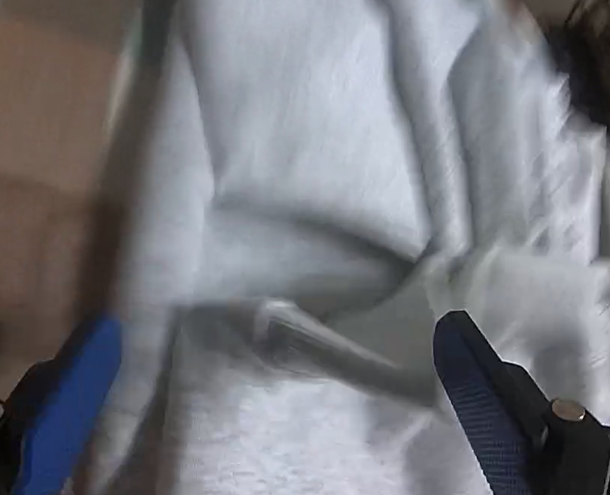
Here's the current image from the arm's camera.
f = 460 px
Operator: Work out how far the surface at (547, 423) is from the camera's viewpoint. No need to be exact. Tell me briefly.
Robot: I'd estimate 7 cm.
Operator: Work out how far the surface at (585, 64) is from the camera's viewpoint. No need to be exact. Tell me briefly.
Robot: I'd estimate 142 cm.
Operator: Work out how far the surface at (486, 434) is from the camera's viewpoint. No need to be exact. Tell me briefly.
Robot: I'd estimate 9 cm.
